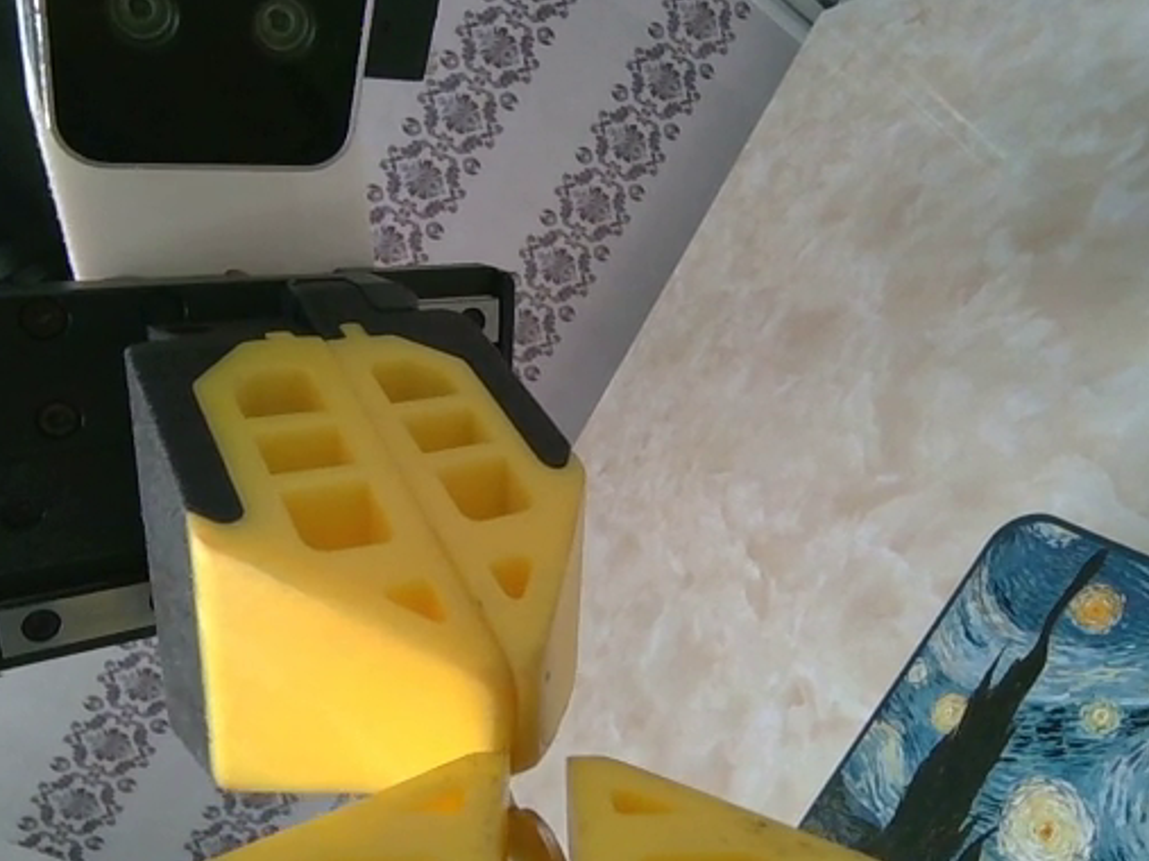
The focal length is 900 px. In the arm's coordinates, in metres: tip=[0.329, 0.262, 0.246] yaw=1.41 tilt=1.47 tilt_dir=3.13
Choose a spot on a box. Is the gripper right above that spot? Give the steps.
Box: at (1082, 748)
Spot straight below the gripper: (543, 799)
Error right in the picture ≈ -0.001 m
Error up in the picture ≈ 0.073 m
Picture right, in the arm's axes = (cos(yaw), sin(yaw)) = (cos(1.41), sin(1.41)) = (0.160, 0.987)
Picture up, in the arm's axes = (-sin(yaw), cos(yaw)) = (-0.987, 0.160)
Move = error right × picture right + error up × picture up = -0.001 × (0.160, 0.987) + 0.073 × (-0.987, 0.160) = (-0.072, 0.011) m
Target = tip + move = (0.329, 0.262) + (-0.072, 0.011) = (0.257, 0.273) m
Distance to move = √((-0.072)² + 0.011²) = 0.073 m
Lined up (within 0.02 m)? 0.073 ≥ 0.02, so no
